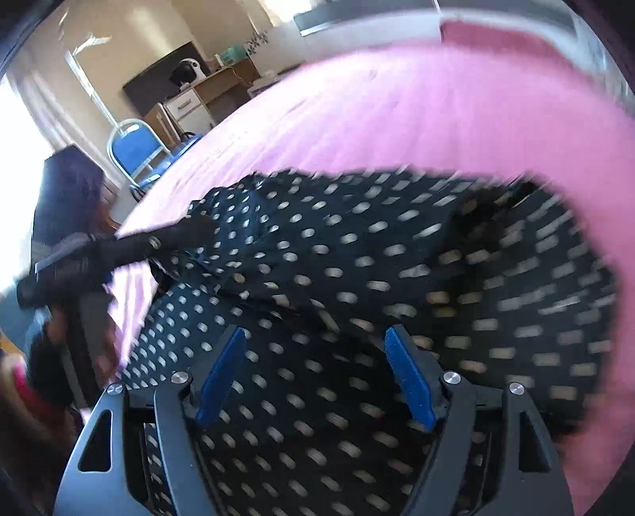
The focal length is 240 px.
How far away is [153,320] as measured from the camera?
0.218 metres

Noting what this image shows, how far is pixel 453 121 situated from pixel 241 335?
33.1 centimetres

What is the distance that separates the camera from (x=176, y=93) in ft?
4.339

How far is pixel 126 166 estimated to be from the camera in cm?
102.8

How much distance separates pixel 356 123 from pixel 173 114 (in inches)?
65.36

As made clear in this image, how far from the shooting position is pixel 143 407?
53 millimetres

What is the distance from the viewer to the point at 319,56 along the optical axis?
1216mm

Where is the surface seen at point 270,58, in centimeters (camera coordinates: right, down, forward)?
(-32.2, -158.4, 136.5)

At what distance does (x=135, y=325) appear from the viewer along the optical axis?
0.284 m

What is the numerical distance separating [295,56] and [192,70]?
80.5 centimetres

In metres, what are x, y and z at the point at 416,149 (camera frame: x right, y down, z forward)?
(0.114, -0.124, 0.227)

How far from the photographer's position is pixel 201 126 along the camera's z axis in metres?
1.497

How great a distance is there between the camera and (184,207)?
0.412 m

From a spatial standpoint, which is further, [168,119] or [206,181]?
[168,119]

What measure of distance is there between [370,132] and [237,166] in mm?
248

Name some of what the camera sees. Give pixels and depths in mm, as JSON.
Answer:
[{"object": "blue metal-framed chair", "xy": [137, 149], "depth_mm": 1065}, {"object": "wooden desk", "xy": [222, 84], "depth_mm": 1492}]

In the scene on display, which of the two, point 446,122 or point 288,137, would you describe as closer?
point 446,122

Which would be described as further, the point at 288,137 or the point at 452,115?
the point at 288,137
